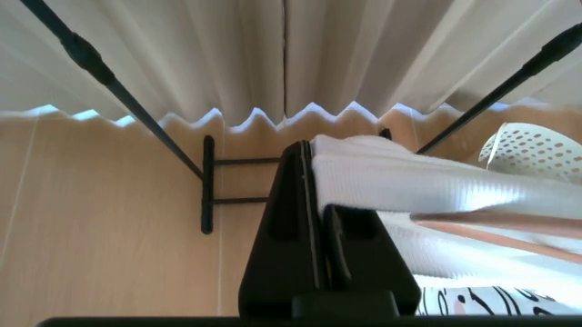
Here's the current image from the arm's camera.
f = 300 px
nearest to cam (the spot at column 168, row 30|the spot at column 42, row 99)	The spot at column 168, row 30
the spot at column 265, row 156 distance from viewpoint	50 inches
the spot at column 141, row 294 observed depth	42 inches
the spot at column 66, row 69 observed depth	37 inches
depth to the spot at column 408, row 47	36 inches
